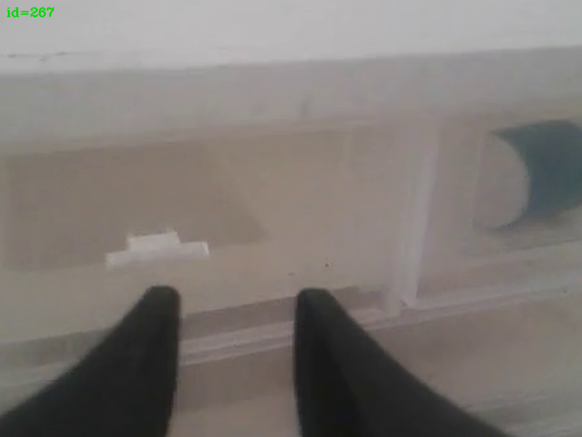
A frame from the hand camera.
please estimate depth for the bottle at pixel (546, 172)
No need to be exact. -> Roughly 25 cm.
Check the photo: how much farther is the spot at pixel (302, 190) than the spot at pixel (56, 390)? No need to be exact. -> Roughly 13 cm.
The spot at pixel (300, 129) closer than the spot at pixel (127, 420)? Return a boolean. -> False
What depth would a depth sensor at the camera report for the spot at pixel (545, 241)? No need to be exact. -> Roughly 26 cm.
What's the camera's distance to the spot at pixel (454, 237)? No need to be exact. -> Roughly 24 cm.
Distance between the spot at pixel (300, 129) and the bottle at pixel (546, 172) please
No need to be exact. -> Roughly 11 cm.
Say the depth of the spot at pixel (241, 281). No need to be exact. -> Roughly 22 cm.
